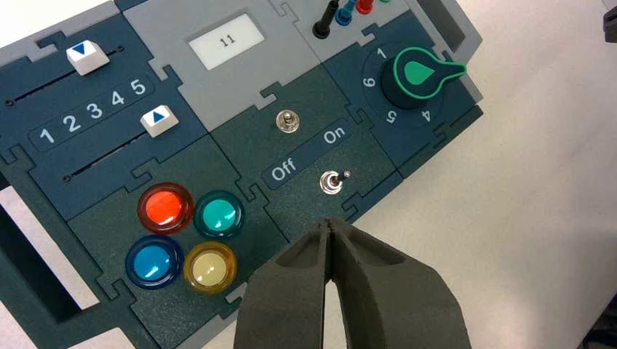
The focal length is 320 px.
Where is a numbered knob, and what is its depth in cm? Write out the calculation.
Position in the image: (416, 74)
Endpoints: (402, 50), (435, 95)
Size in pixels = √((435 - 402)² + (95 - 50)²) = 56 px
Real size ≈ 4.3 cm
Distance = focal length × real size / size in pixels = 320 × 4.3 / 56 = 24.6 cm
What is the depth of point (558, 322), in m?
0.360
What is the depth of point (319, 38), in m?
0.246
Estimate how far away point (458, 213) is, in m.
0.344
